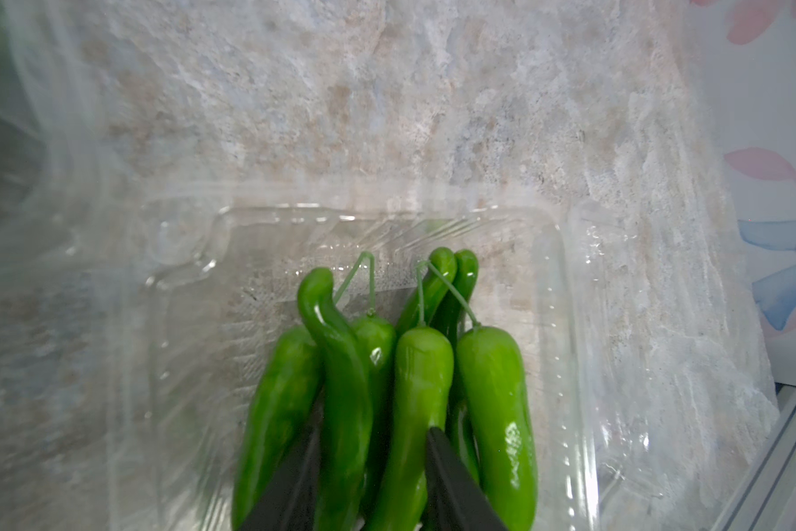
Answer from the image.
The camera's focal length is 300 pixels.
Q: Along the approach direction, how far must the gripper still advance to reach the curved green pepper at (288, 387)? I need it in metres. Return JSON.
A: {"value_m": 0.006}
Q: how much do we shift the wrist sideways to center the fingers on the curved green pepper at (288, 387)
I need it in metres. Return JSON. Positive means right.
A: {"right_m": -0.027}
